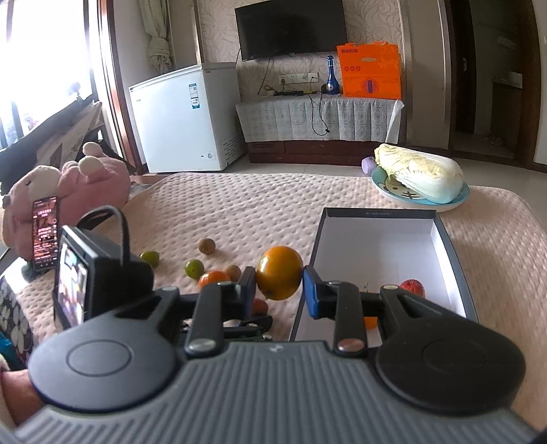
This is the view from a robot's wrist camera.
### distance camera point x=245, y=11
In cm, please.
166.6 cm

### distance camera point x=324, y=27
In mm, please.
1581 mm

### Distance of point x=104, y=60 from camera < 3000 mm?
yes

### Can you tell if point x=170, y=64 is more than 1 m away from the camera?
yes

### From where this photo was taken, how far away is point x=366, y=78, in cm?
142.1 cm

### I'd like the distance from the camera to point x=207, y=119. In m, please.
1.718 m

